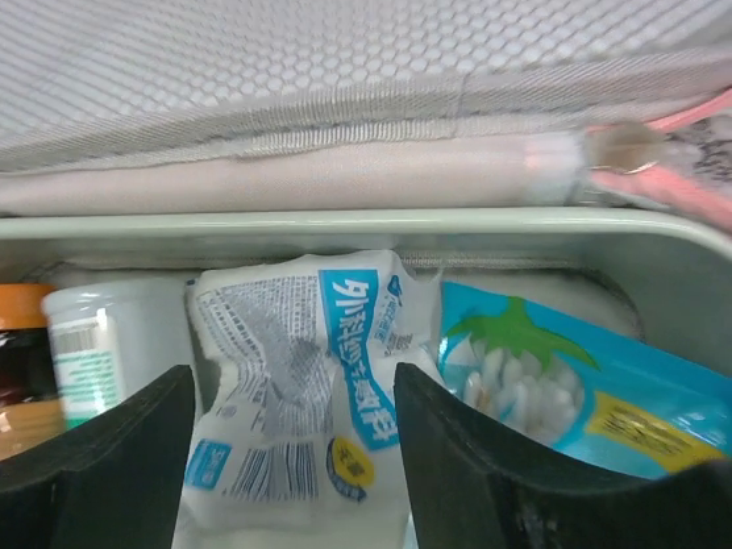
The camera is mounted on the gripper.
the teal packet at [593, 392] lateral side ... Right
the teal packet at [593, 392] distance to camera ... 136 mm
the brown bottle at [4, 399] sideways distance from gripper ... 96 mm to the left
